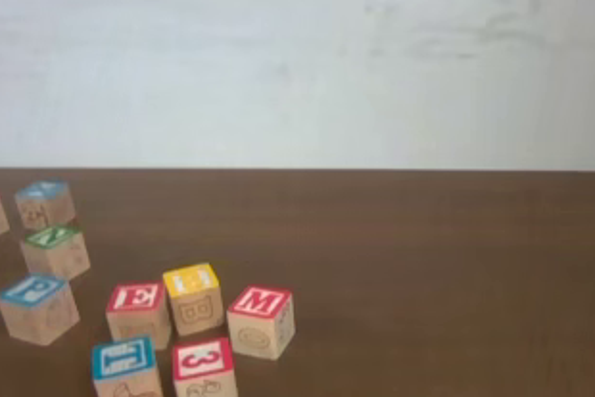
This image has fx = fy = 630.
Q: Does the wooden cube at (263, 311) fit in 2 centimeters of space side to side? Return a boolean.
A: False
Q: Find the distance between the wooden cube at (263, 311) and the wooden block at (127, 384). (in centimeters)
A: 8.3 centimeters.
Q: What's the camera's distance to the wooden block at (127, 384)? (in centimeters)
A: 32.3 centimeters.
